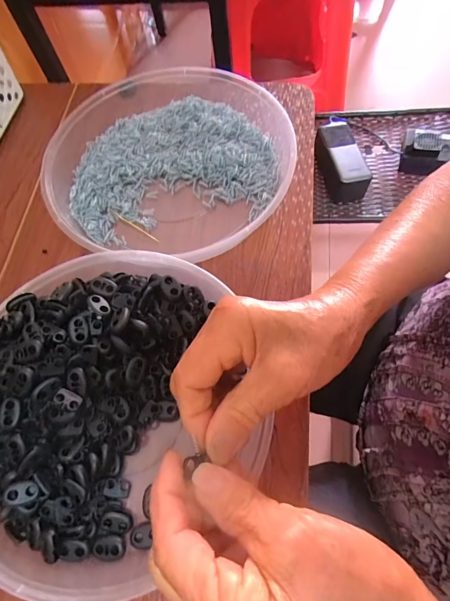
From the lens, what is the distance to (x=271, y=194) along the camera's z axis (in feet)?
1.155

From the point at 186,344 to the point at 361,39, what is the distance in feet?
5.248

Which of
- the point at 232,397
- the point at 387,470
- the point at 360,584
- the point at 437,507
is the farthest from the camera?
the point at 387,470

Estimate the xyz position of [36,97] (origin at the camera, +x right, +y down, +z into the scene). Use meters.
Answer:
(-0.225, -0.242, 0.440)

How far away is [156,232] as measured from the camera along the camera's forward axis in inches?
13.74

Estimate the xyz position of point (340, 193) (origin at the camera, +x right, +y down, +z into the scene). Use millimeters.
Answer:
(192, -178, 602)

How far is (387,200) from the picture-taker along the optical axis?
602mm

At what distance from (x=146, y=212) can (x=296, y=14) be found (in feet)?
2.905

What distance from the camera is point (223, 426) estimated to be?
185 mm

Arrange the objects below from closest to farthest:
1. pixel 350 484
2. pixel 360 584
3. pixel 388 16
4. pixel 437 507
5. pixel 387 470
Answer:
pixel 360 584 < pixel 437 507 < pixel 387 470 < pixel 350 484 < pixel 388 16

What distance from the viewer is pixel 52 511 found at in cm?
23.2

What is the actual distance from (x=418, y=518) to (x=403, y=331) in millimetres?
157

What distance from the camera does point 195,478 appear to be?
17.5 cm

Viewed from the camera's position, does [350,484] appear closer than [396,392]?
No

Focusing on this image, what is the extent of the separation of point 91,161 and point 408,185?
50.4 cm

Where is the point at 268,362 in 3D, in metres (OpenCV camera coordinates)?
(0.021, 0.031, 0.179)

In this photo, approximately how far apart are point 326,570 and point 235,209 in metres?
0.292

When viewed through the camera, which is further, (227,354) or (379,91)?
(379,91)

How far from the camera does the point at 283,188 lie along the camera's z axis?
31.5 centimetres

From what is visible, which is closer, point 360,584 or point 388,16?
point 360,584

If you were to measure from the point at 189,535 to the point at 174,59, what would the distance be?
1.833 m

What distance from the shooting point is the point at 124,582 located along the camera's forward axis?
20.4cm

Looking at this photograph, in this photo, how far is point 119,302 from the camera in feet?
0.918
